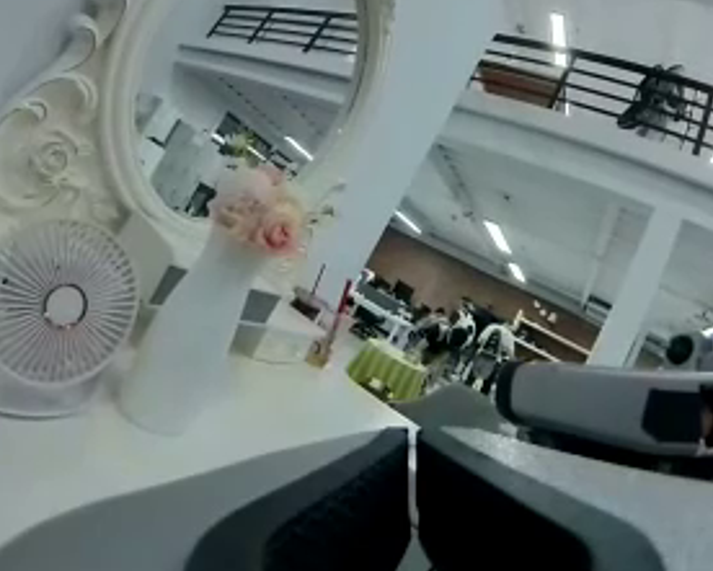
farther one between pixel (x=600, y=505) and pixel (x=65, y=378): pixel (x=65, y=378)
pixel (x=600, y=505) ↔ pixel (x=551, y=102) distance: 348 cm
pixel (x=404, y=117) observed depth: 96 cm
extra depth of pixel (x=634, y=117) over pixel (x=331, y=161): 164 cm
pixel (x=479, y=226) distance from pixel (x=634, y=117): 233 cm
range pixel (x=404, y=117) to pixel (x=331, y=161): 27 cm
pixel (x=551, y=102) distance from lens: 276 cm
camera depth of pixel (x=479, y=226): 462 cm
